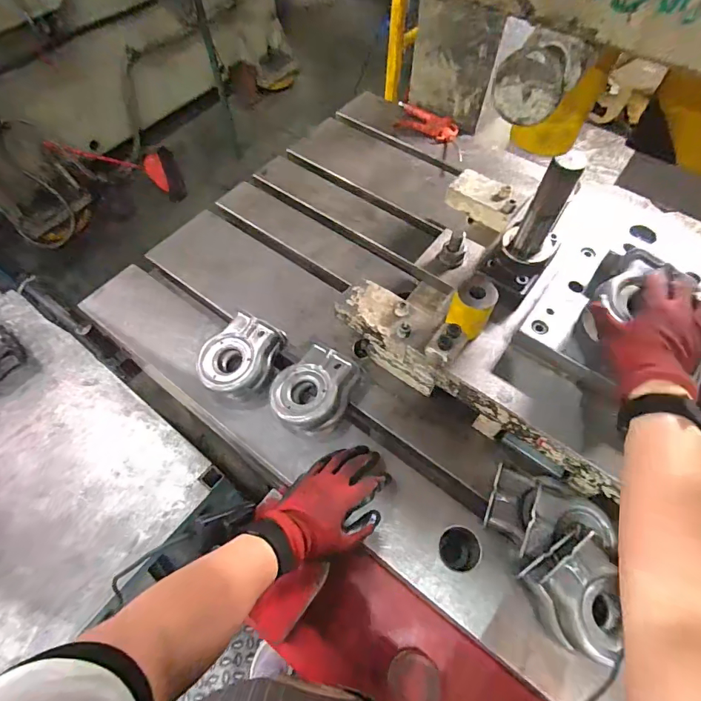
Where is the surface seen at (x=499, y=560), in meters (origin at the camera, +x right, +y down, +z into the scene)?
(0.183, 0.258, 0.517)

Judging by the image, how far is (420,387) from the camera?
2.045 ft

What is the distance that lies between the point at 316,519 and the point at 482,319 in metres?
0.302

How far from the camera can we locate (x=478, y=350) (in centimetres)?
54.9

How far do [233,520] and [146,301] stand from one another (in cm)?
42.0

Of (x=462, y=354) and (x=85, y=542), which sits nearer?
(x=462, y=354)

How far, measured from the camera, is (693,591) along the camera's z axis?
0.902 ft

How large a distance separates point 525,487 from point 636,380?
0.206 meters

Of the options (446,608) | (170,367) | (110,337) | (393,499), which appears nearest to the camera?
(446,608)

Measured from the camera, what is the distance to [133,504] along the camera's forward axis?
89.9 cm

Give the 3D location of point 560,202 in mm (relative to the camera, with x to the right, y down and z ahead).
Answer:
(252, -177, 506)

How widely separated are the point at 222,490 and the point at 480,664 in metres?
0.621

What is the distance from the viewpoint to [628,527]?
0.340 metres

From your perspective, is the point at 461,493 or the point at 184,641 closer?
the point at 184,641

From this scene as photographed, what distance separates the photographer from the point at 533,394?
0.525 m

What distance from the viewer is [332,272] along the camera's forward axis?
758 mm

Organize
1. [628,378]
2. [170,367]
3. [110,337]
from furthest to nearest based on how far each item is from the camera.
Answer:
[110,337] > [170,367] > [628,378]

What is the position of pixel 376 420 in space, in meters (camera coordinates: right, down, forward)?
(0.037, 0.103, 0.619)

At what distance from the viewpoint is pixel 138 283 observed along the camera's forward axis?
0.732 m

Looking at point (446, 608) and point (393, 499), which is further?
point (393, 499)

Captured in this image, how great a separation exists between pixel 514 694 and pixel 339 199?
2.652 ft

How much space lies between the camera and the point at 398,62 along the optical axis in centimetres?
117.5

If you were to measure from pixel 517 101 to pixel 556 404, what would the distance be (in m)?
0.389
